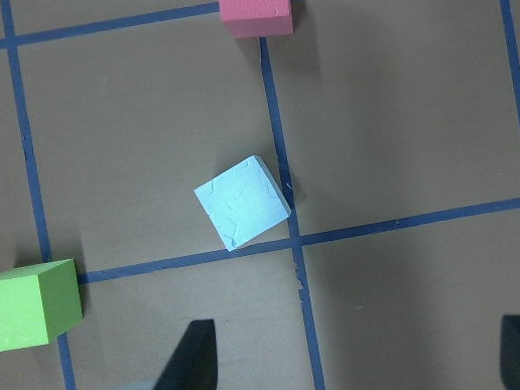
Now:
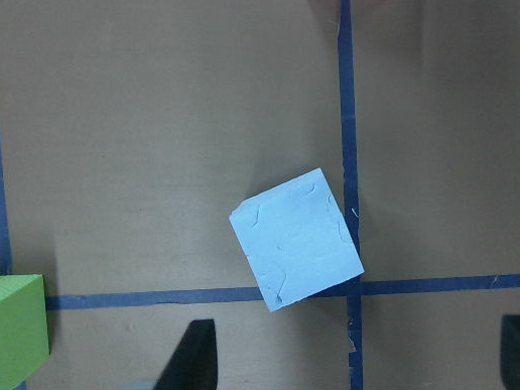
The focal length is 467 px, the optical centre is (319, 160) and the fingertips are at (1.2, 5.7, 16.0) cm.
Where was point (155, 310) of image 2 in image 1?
[156, 275]
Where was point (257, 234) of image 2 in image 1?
[214, 199]
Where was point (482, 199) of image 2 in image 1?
[378, 165]
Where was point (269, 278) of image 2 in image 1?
[226, 229]
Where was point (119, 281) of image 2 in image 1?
[128, 256]
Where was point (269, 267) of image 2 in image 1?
[225, 221]
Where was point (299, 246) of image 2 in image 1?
[243, 204]
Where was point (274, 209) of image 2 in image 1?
[223, 181]
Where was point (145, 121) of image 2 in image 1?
[135, 140]
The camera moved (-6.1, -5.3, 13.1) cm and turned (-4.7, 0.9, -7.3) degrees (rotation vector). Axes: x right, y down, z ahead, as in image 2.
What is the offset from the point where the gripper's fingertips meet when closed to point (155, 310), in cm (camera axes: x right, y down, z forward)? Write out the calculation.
In image 1: (156, 275)
Lens distortion: small
With the camera's turn undone = (156, 275) rotated by (4.7, -0.9, 7.3) degrees = (139, 214)
Parallax in y = 214 − 310 = -96 px
Pixels from centre = 214 − 160 = 54 px
Depth = (focal length × move down − pixels from centre × move ahead) ÷ parallax = (467 × (-5.3) − 54 × 13.1) ÷ (-96) = (-2475.1 − 707.4) ÷ (-96) = -3182.5 ÷ (-96) = 33.2 cm
Right of the camera = (x − centre x) × depth ÷ focal length = (155 − 319) × 33.2 ÷ 467 = -11.7 cm
Down from the camera = (y − centre y) × depth ÷ focal length = (310 − 160) × 33.2 ÷ 467 = 10.7 cm
Offset = (right, down, depth) − fingertips = (-11.7, 10.7, 33.2) − (1.2, 5.7, 16.0) = (-12.9, 5.0, 17.2) cm
Between the fingers? no
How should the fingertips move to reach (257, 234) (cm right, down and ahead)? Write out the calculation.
In image 1: (214, 199)
Lens distortion: small
With the camera's turn undone = (214, 199) rotated by (4.7, -0.9, 7.3) degrees = (205, 147)
Parallax in y = 147 − 234 = -87 px
Pixels from centre = 147 − 160 = -13 px
Depth = (focal length × move down − pixels from centre × move ahead) ÷ parallax = (467 × (-5.3) − (-13) × 13.1) ÷ (-87) = (-2475.1 − (-170.3)) ÷ (-87) = -2304.8 ÷ (-87) = 26.5 cm
Right of the camera = (x − centre x) × depth ÷ focal length = (257 − 319) × 26.5 ÷ 467 = -3.5 cm
Down from the camera = (y − centre y) × depth ÷ focal length = (234 − 160) × 26.5 ÷ 467 = 4.2 cm
Offset = (right, down, depth) − fingertips = (-3.5, 4.2, 26.5) − (1.2, 5.7, 16.0) = (-4.7, -1.5, 10.5) cm
Between the fingers? no
